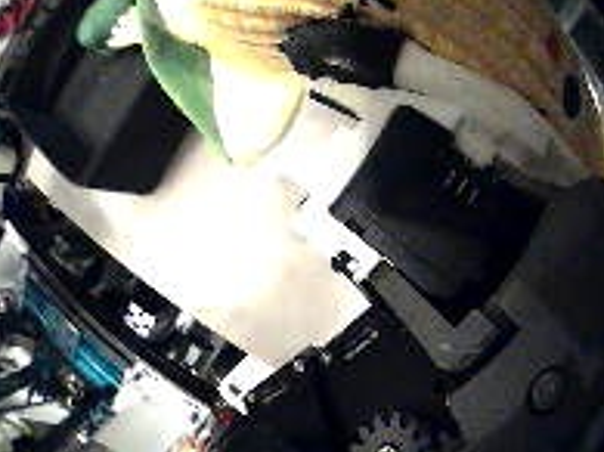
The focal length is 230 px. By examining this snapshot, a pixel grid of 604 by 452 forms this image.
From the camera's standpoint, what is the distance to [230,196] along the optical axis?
31.9 cm

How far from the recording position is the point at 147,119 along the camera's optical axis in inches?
8.45

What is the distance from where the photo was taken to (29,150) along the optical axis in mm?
931

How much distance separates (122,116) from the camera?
17.9cm

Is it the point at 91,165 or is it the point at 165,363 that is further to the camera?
the point at 165,363

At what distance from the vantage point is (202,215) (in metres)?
0.319

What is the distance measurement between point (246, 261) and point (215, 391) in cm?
22.3

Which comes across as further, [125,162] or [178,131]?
[178,131]

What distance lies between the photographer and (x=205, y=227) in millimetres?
320

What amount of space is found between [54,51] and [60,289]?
517mm

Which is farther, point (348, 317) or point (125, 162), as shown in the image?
point (348, 317)

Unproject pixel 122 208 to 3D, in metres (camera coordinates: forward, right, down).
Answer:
(0.319, -0.302, -0.031)

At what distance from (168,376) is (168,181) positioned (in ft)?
1.012

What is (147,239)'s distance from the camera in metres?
0.320

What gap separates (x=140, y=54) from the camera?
0.996 feet

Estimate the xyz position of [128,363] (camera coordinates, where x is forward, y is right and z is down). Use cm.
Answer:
(26.3, -25.7, 22.6)

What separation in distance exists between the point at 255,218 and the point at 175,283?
0.167m

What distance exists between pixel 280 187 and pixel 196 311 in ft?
0.747

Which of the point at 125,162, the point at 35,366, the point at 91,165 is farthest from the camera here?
the point at 35,366

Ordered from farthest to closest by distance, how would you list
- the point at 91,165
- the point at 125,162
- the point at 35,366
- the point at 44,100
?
the point at 35,366 → the point at 44,100 → the point at 125,162 → the point at 91,165

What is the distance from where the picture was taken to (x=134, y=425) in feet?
0.668

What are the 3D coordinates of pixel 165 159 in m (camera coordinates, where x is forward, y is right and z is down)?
(0.296, -0.196, -0.102)

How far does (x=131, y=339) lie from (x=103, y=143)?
31.9cm
